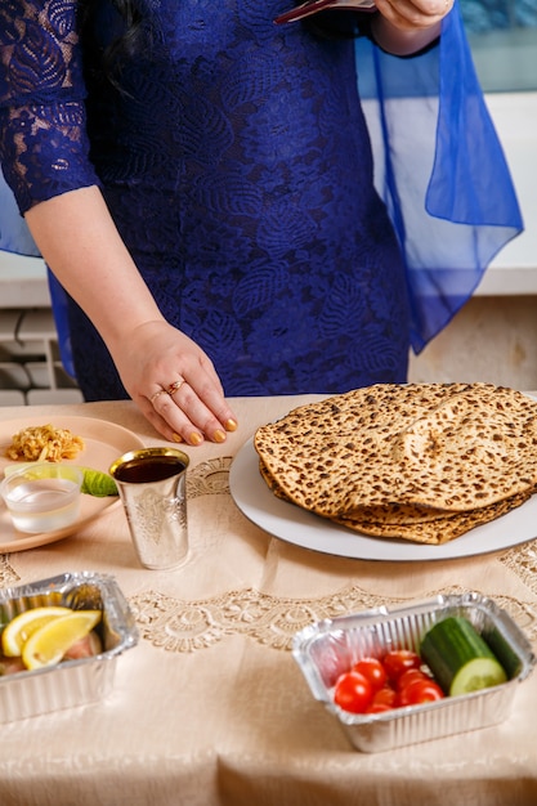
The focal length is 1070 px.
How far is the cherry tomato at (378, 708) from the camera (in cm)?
85.4
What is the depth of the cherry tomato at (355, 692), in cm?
87.5
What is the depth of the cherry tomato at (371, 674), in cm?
90.5
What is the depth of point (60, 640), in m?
0.955
